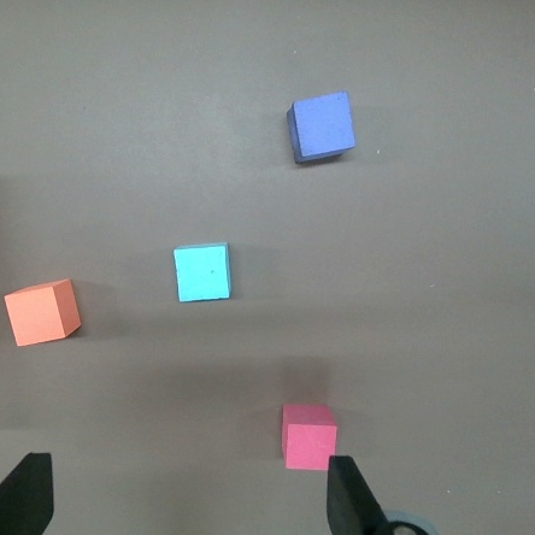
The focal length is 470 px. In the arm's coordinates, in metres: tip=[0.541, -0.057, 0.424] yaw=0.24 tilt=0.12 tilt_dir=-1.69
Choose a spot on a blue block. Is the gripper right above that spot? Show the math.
Blue block: pixel (318, 121)
Spot straight below the gripper: (225, 280)
Error right in the picture ≈ 0.101 m
Error up in the picture ≈ 0.170 m
Picture right, in the arm's axes = (cos(yaw), sin(yaw)) = (cos(0.24), sin(0.24)) = (0.971, 0.238)
Picture up, in the arm's axes = (-sin(yaw), cos(yaw)) = (-0.238, 0.971)
Move = error right · picture right + error up · picture up = 0.101 · (0.971, 0.238) + 0.170 · (-0.238, 0.971) = (0.058, 0.189) m
Goal = tip + move = (0.541, -0.057) + (0.058, 0.189) = (0.599, 0.132) m
Distance to move = √(0.058² + 0.189²) = 0.198 m
Lined up (within 0.02 m)? 0.198 ≥ 0.02, so no
